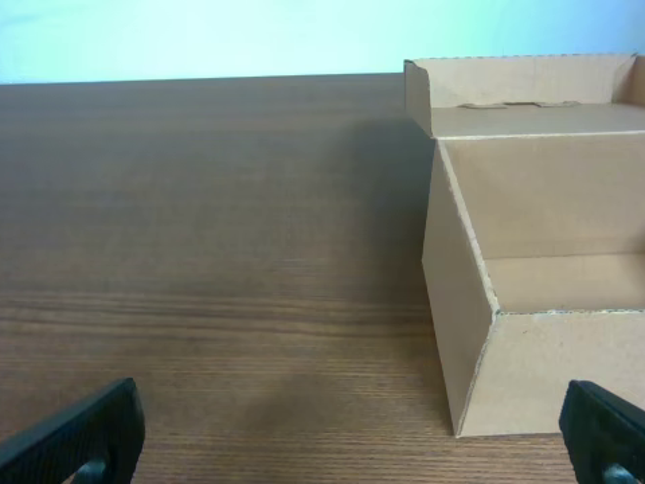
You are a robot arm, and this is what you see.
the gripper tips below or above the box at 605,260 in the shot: below
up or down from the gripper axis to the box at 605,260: down
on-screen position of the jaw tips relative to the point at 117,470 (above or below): above
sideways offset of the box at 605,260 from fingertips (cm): right by 18.4
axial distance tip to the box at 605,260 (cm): 21.5
